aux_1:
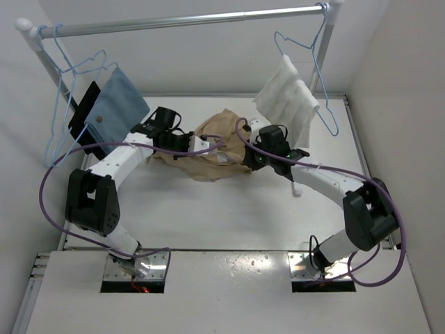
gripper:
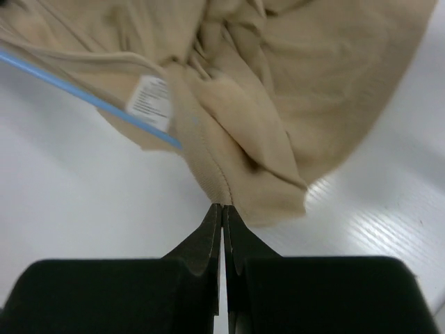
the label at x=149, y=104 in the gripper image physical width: 0.03 m
